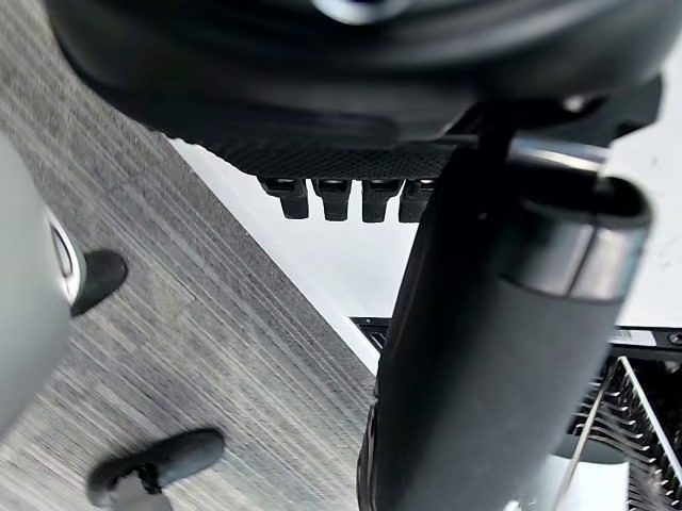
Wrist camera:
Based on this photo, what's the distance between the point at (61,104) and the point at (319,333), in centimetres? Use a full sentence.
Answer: A straight line from the point at (61,104) to the point at (319,333) would be 57.3cm long.
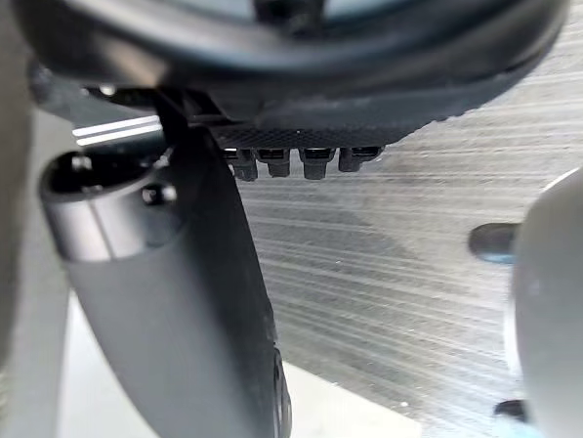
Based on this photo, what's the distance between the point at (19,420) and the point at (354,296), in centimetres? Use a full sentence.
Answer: A straight line from the point at (19,420) to the point at (354,296) would be 57.3cm long.
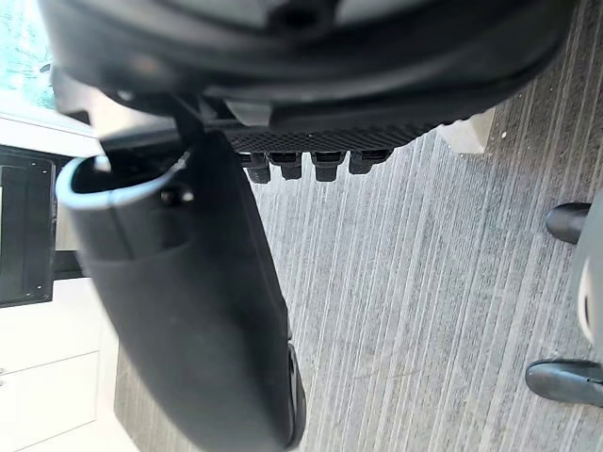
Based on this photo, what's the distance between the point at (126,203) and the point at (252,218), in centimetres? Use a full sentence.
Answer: A straight line from the point at (126,203) to the point at (252,218) would be 2.2cm long.
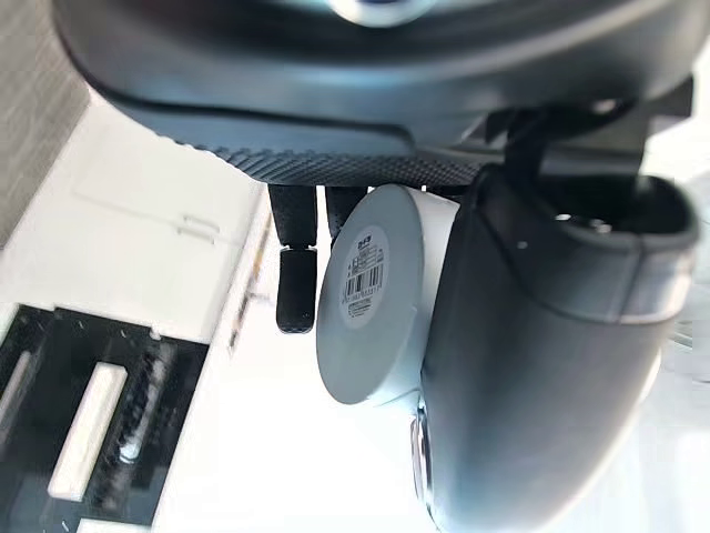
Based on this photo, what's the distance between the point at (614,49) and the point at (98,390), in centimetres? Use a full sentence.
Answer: A straight line from the point at (614,49) to the point at (98,390) would be 112.2cm long.
